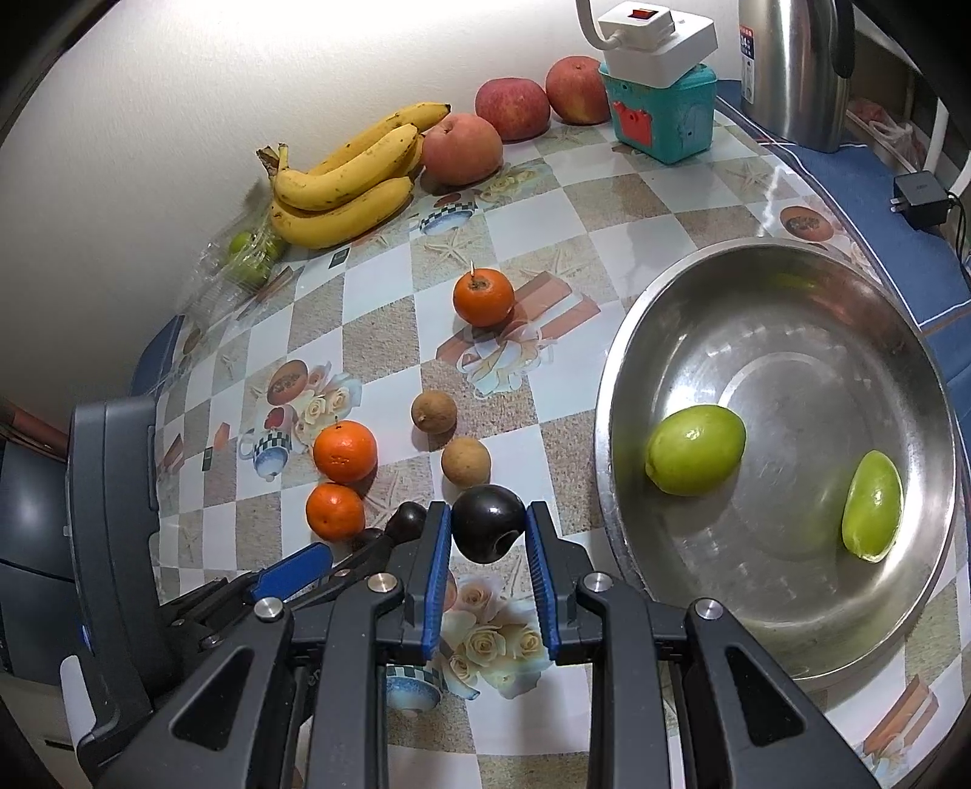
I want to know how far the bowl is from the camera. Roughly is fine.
~149 mm
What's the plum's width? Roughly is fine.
~24 mm
